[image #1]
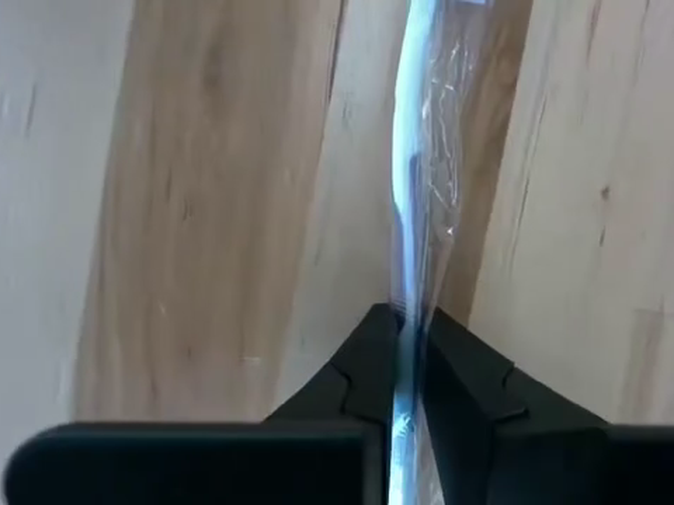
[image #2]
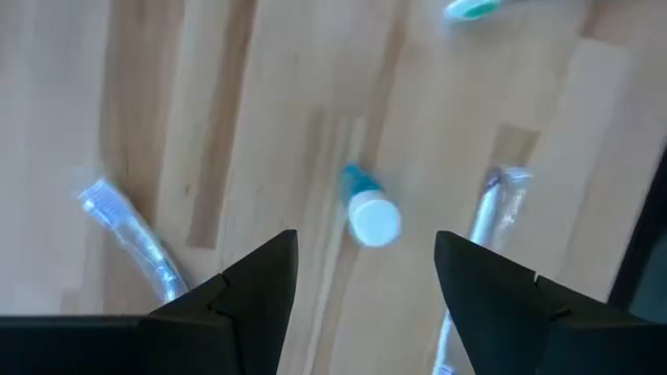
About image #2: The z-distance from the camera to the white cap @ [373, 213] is 155 millimeters.
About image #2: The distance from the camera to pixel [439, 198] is 248 millimeters.
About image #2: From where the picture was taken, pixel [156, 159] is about 228 millimeters away.
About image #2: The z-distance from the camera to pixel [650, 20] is 237 millimeters.
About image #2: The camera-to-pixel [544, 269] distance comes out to 264 millimeters.
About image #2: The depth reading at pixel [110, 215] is 224 millimeters.
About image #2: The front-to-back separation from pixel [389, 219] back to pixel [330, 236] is 92 millimeters.
